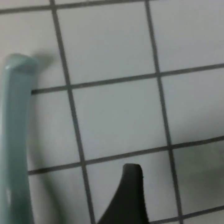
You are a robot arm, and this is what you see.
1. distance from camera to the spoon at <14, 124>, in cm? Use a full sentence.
The distance from the camera to the spoon at <14, 124> is 13.2cm.
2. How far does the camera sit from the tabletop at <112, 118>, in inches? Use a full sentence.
The tabletop at <112, 118> lies at roughly 5.6in from the camera.
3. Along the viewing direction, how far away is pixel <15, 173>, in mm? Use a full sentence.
Looking through the camera, pixel <15, 173> is about 134mm away.
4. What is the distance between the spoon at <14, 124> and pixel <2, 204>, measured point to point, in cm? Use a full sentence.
The distance separating the spoon at <14, 124> and pixel <2, 204> is roughly 3.8cm.
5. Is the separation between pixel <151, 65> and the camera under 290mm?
yes
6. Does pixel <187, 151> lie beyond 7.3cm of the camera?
yes
